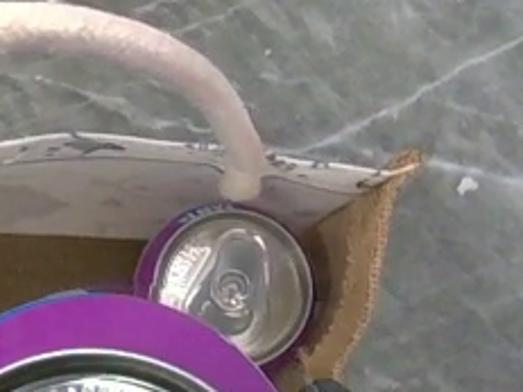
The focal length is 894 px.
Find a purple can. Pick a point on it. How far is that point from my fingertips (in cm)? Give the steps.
Where the fingertips would meet: pixel (123, 384), depth ≈ 14.9 cm
Purple can: pixel (230, 277), depth ≈ 30.1 cm
Ahead = object depth - fingertip depth = 30.1 - 14.9 = 15.2 cm
Right of the fingertips ≈ 3.3 cm
Down from the fingertips ≈ -1.9 cm
Total distance = √(ahead² + right² + down²) = √(15.2² + 3.3² + (-1.9)²) = 15.7 cm
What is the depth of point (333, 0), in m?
0.435
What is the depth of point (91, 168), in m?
0.298
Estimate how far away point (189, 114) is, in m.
0.425
